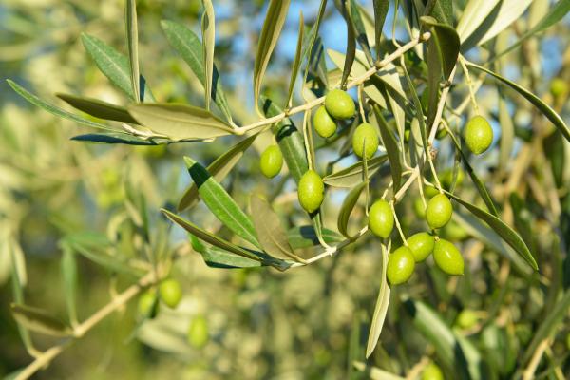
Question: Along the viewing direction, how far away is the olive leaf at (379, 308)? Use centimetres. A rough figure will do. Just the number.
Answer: 42

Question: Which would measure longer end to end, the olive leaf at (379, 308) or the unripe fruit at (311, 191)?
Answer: olive leaf

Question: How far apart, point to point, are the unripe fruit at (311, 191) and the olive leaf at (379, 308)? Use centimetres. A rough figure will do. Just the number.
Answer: 7

